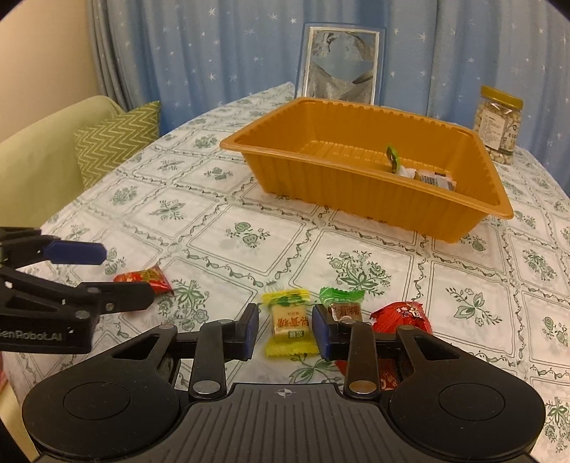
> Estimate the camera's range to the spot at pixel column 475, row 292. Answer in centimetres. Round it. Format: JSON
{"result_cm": 17}
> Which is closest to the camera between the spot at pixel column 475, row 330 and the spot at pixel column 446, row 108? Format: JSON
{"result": "spot at pixel column 475, row 330"}
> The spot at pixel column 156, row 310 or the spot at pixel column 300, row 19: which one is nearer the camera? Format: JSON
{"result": "spot at pixel column 156, row 310"}
